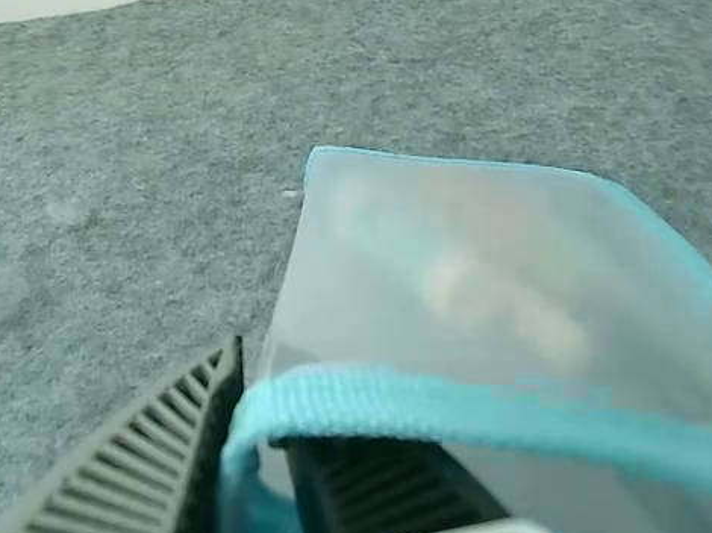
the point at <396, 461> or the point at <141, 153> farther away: the point at <141, 153>
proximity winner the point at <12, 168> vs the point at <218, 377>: the point at <218, 377>
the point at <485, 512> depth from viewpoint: 8.4cm
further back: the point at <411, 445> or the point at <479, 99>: the point at <479, 99>
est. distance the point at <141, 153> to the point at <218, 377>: 20.5cm
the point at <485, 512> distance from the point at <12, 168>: 28.3cm
